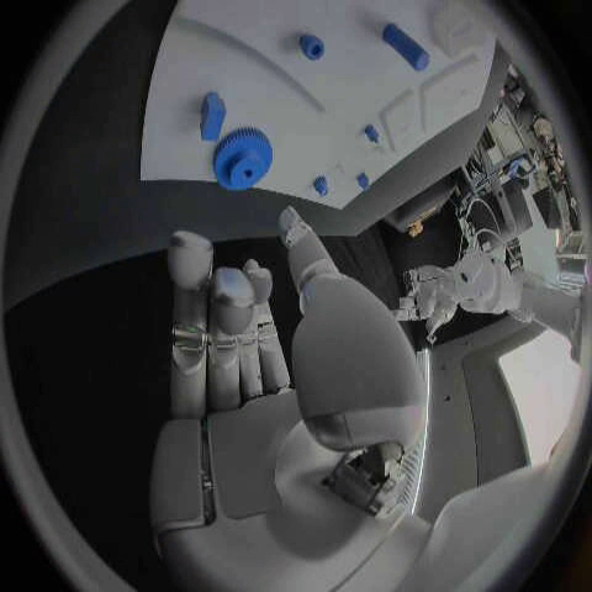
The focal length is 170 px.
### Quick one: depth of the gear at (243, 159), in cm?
Approximately 12.4 centimetres

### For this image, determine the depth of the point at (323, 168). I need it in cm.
Approximately 21.2 centimetres

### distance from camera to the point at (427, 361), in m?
Approximately 1.795 metres

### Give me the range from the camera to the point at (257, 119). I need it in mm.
Approximately 112 millimetres

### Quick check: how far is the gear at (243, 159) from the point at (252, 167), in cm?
Approximately 1.3 centimetres

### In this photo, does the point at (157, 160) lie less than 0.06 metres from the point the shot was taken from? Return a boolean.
False

